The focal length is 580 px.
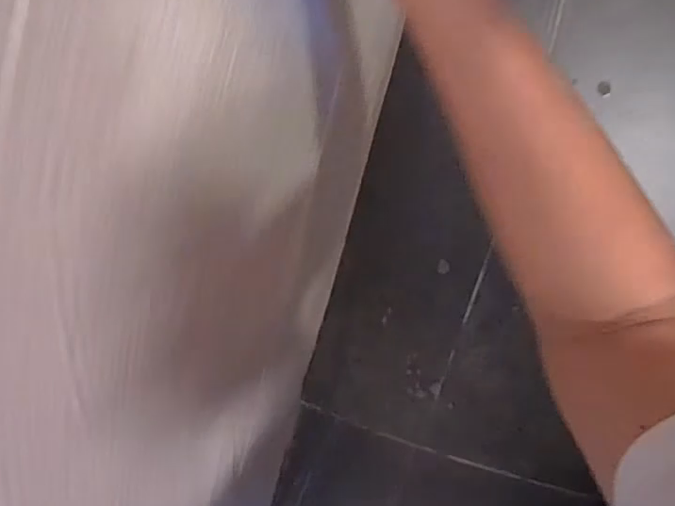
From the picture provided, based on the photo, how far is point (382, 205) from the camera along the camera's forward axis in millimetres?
595

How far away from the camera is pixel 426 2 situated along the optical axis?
212 mm

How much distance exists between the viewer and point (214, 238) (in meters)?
0.30

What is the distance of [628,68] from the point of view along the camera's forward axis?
485mm

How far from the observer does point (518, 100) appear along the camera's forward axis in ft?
0.73

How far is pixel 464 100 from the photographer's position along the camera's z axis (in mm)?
234

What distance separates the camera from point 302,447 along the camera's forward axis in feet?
2.31

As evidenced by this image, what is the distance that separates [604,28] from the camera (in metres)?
0.48

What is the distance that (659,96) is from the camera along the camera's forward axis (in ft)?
1.58

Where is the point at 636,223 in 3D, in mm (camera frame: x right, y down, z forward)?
(132, -10, 233)
